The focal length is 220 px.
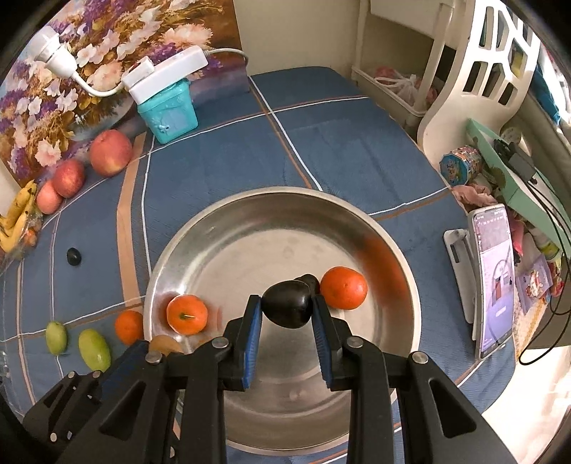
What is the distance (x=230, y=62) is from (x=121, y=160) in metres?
0.241

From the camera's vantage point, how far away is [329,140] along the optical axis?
0.266m

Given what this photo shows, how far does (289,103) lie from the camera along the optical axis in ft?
1.005

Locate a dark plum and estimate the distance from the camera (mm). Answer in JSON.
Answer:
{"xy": [286, 303], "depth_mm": 108}

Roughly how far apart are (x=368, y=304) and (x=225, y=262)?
0.140 metres

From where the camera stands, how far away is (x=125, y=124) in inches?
10.98

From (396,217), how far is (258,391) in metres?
0.224

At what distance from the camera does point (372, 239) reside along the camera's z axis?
0.184 m

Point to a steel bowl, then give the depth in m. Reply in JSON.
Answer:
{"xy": [250, 214], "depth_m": 0.207}

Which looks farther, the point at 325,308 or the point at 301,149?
the point at 301,149

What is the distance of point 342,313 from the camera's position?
18.6 centimetres

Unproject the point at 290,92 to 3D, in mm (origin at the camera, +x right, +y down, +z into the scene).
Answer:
(10, -270, 322)

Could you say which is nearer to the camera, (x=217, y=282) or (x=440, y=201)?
(x=217, y=282)

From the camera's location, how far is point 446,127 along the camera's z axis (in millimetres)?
245

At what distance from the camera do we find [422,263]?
199mm

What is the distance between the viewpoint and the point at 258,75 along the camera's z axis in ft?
1.176

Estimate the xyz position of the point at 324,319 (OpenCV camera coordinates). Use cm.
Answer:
(1.8, 3.4, 9.6)

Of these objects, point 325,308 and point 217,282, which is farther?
point 217,282

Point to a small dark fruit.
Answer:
(312, 280)

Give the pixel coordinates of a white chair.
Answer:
(475,89)

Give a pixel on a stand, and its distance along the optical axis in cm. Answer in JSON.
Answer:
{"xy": [461, 267], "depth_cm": 18.9}

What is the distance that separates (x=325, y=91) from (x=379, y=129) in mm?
131
